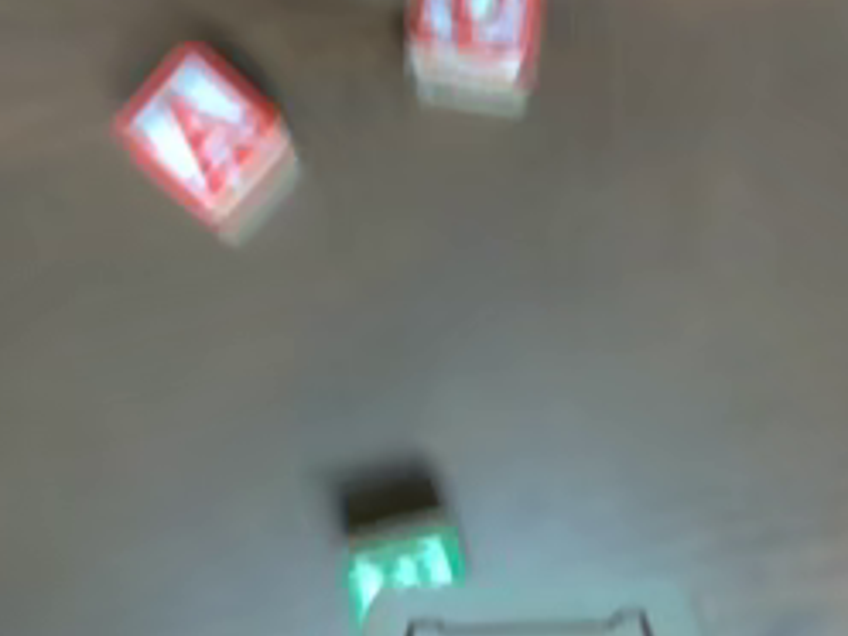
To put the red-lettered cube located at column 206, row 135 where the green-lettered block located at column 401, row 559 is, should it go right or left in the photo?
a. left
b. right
b
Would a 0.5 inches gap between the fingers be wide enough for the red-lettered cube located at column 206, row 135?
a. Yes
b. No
b
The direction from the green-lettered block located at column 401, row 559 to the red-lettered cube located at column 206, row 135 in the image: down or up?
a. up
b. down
a
